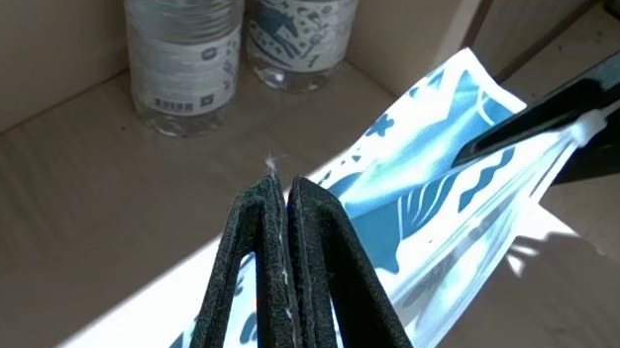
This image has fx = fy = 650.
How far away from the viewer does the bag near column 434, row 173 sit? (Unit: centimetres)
24.3 cm
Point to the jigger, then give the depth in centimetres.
I can't see the jigger here.
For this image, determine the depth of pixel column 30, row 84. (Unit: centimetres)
39.7 cm
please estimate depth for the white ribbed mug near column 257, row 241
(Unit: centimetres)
There isn't a white ribbed mug in this view.
